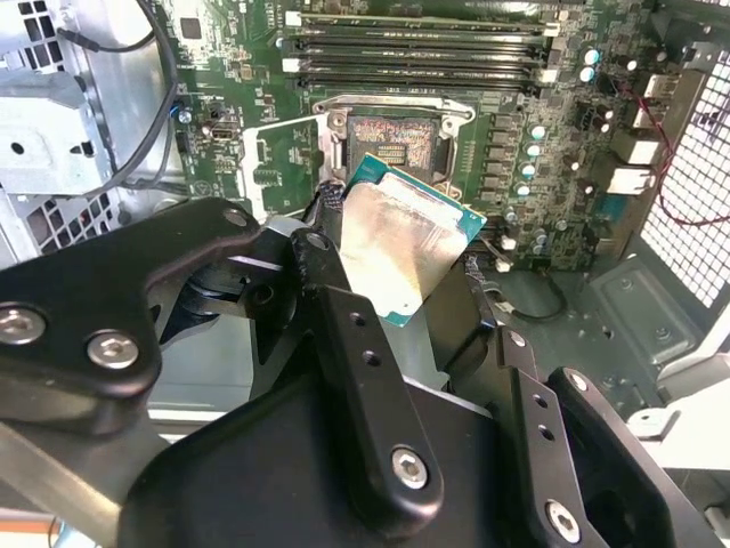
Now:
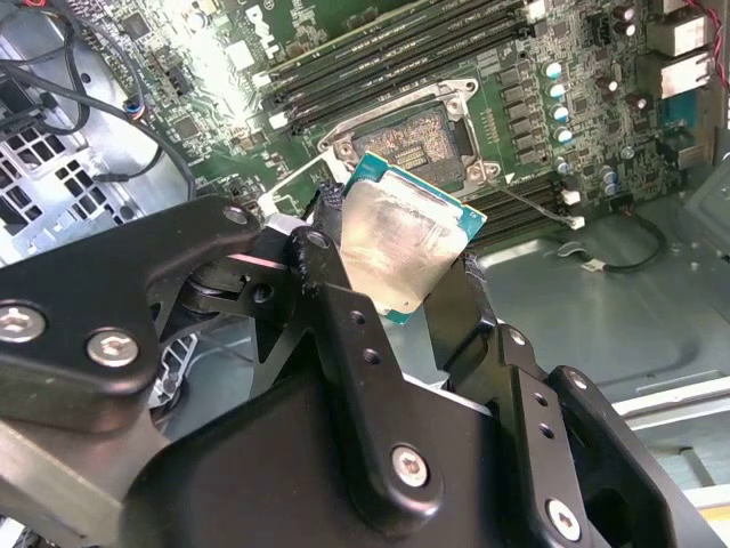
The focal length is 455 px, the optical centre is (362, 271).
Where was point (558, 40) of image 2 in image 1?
[550, 109]
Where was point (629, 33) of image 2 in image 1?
[602, 130]
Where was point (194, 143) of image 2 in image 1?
[191, 47]
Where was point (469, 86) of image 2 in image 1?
[467, 113]
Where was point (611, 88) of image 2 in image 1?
[573, 167]
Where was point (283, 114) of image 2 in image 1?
[297, 61]
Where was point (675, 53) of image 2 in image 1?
[629, 160]
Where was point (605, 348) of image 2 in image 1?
hidden
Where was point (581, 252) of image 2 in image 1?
[497, 293]
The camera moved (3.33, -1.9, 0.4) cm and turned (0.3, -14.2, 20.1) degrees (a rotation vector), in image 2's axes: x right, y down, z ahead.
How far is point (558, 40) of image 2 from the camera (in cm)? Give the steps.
Same point in image 1: (550, 109)
Lens distortion: small
Without the rotation = (550, 109) rotated by (-0.3, 14.2, -20.1) degrees = (616, 8)
Shift in x = 616 - 558 = 58 px
Pixels from centre = 616 - 362 = 254 px
Depth = (focal length * move right - pixels from centre * move ahead) / shift = (455 * 3.33 - 254 * 0.4) / 58 = (1515.15 - 101.6) / 58 = 1413.55 / 58 = 24.4 cm
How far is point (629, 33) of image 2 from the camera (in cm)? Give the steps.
Same point in image 1: (602, 130)
Lens distortion: small
Without the rotation = (602, 130) rotated by (-0.3, 14.2, -20.1) degrees = (688, 1)
Shift in x = 688 - 629 = 59 px
Pixels from centre = 688 - 362 = 326 px
Depth = (focal length * move right - pixels from centre * move ahead) / shift = (455 * 3.33 - 326 * 0.4) / 59 = (1515.15 - 130.4) / 59 = 1384.75 / 59 = 23.5 cm
